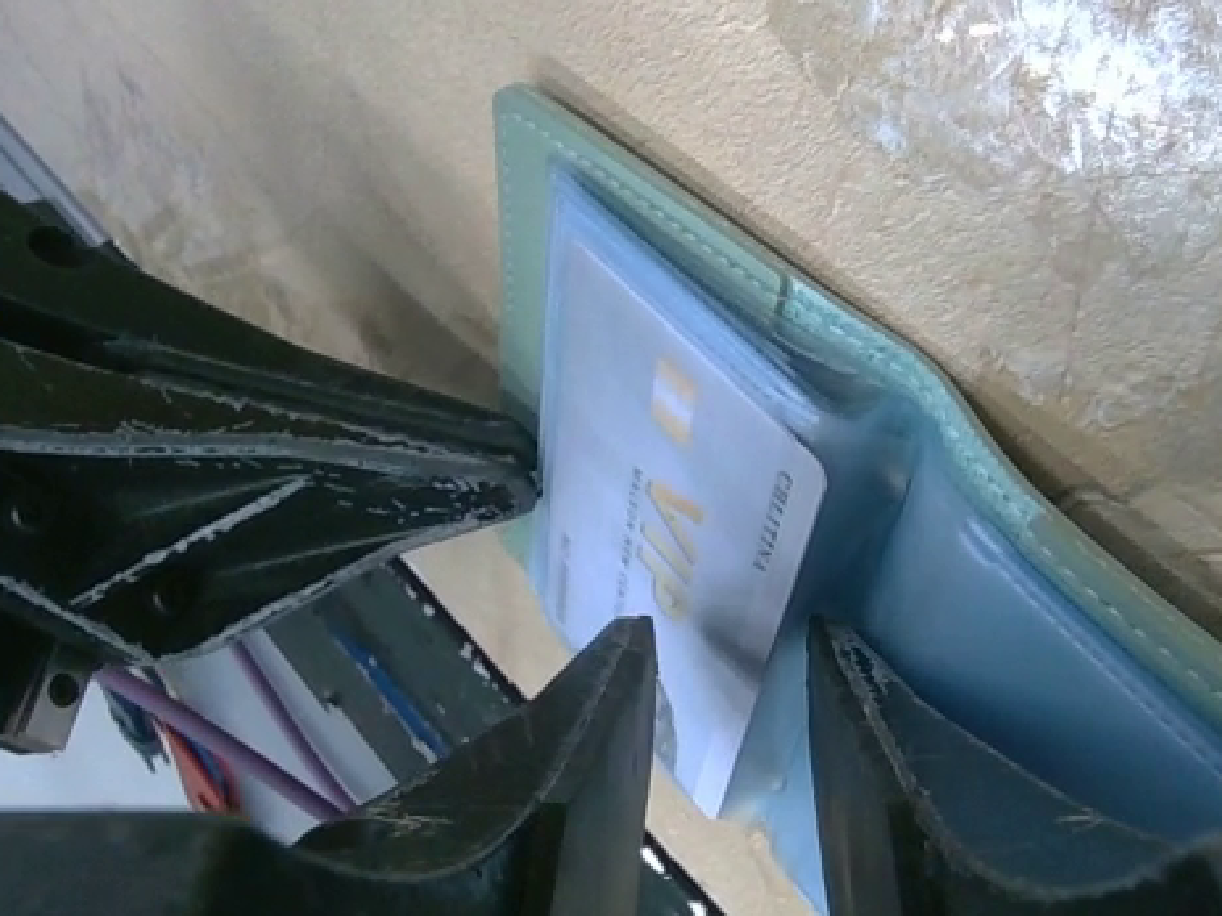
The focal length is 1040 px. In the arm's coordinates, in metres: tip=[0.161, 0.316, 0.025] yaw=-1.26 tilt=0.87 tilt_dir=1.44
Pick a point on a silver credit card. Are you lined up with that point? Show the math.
Silver credit card: pixel (675, 501)
Going straight down, the gripper lands at: (725, 640)
Gap right in the picture: about -0.010 m
Gap up in the picture: about 0.019 m
Picture right, in the arm's axes = (cos(yaw), sin(yaw)) = (cos(-1.26), sin(-1.26)) = (0.306, -0.952)
Picture up, in the arm's axes = (-sin(yaw), cos(yaw)) = (0.952, 0.306)
Move = gap right * picture right + gap up * picture up = -0.010 * (0.306, -0.952) + 0.019 * (0.952, 0.306) = (0.015, 0.015) m
New position = tip + move = (0.161, 0.316) + (0.015, 0.015) = (0.176, 0.331) m
Length of the move = sqrt(0.015^2 + 0.015^2) = 0.021 m
Lined up (within 0.02 m)? 0.021 >= 0.02, so no
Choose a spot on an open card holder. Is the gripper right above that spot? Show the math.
Open card holder: pixel (1031, 619)
Going straight down, the gripper lands at: (725, 640)
Gap right in the picture: about 0.044 m
Gap up in the picture: about 0.025 m
Picture right, in the arm's axes = (cos(yaw), sin(yaw)) = (cos(-1.26), sin(-1.26)) = (0.306, -0.952)
Picture up, in the arm's axes = (-sin(yaw), cos(yaw)) = (0.952, 0.306)
Move = gap right * picture right + gap up * picture up = 0.044 * (0.306, -0.952) + 0.025 * (0.952, 0.306) = (0.037, -0.034) m
New position = tip + move = (0.161, 0.316) + (0.037, -0.034) = (0.198, 0.282) m
Length of the move = sqrt(0.037^2 + (-0.034)^2) = 0.050 m
Lined up (within 0.02 m)? 0.050 >= 0.02, so no
